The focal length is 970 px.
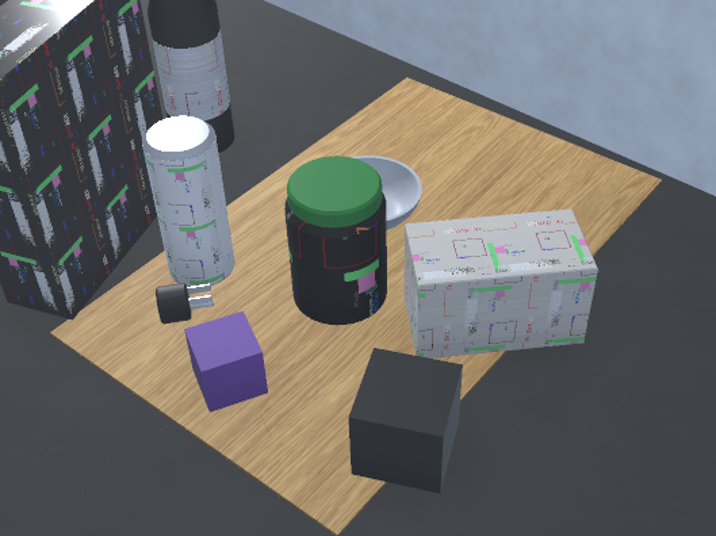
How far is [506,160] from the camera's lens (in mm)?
891

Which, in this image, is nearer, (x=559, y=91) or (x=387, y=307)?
(x=387, y=307)

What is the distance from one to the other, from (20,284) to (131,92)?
6.75 inches

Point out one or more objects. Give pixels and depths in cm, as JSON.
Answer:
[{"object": "plug", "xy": [179, 301], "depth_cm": 72.9}, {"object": "box", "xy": [497, 283], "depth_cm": 66.8}, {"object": "can", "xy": [190, 199], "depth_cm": 71.0}]

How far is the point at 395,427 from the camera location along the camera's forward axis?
594mm

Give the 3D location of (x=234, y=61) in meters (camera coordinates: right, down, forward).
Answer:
(-0.132, -0.221, 1.036)

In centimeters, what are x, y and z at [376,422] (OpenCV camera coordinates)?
(1.2, 9.6, 59.6)

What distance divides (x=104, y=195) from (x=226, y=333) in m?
0.166

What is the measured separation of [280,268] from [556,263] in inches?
9.20

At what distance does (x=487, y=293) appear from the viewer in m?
0.673

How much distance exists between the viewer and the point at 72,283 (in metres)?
0.740

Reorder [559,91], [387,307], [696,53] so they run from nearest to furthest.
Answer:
[387,307] < [696,53] < [559,91]

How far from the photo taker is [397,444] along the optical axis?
60.5 centimetres

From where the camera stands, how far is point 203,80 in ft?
2.813

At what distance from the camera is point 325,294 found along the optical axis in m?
0.713

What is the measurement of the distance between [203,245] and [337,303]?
115mm

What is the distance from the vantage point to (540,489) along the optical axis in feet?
2.072
